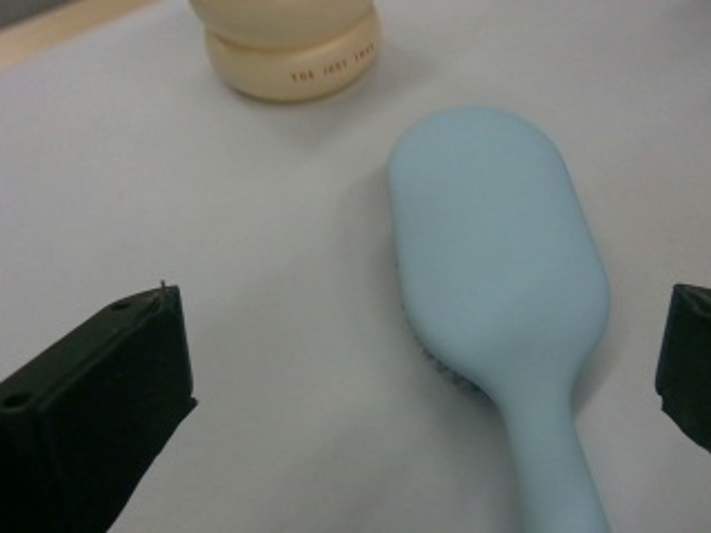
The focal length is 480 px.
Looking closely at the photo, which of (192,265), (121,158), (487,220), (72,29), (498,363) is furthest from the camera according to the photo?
(72,29)

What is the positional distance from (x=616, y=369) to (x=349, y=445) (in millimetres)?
104

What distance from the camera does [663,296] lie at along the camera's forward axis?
194mm

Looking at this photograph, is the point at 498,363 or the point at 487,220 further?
the point at 487,220

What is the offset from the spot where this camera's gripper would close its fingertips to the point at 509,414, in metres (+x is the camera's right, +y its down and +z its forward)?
(0.030, 0.038, 0.031)

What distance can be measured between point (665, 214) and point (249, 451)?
0.691 feet

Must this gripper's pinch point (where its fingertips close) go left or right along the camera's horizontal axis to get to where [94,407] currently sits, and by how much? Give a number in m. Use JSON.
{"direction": "left", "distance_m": 0.052}

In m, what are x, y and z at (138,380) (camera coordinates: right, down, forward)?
(-0.033, 0.017, 0.075)

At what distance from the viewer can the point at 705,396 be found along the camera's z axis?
7.4 cm

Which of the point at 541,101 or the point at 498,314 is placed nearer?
the point at 498,314

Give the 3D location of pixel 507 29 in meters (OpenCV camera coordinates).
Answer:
(0.103, -0.160, 0.318)

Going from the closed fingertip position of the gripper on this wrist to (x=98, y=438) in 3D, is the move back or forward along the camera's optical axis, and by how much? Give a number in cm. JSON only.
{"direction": "back", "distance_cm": 4.5}

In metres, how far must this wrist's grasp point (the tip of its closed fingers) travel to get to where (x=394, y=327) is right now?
0.084

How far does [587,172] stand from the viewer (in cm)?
23.8

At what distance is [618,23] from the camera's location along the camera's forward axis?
0.318 metres

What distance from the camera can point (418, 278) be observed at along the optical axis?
0.546 ft

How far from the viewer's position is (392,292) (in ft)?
0.669

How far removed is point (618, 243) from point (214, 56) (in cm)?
23.3

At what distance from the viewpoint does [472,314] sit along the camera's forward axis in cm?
15.5

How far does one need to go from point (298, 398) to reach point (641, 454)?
12.2 centimetres

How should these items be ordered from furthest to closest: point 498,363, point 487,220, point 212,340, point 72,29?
1. point 72,29
2. point 212,340
3. point 487,220
4. point 498,363

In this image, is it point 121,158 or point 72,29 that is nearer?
point 121,158

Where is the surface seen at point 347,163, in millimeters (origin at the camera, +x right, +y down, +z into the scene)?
(-4, -54, 252)

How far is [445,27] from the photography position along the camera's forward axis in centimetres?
32.4

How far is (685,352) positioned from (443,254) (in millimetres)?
97

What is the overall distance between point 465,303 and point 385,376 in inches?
1.80

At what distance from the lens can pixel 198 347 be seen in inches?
7.66
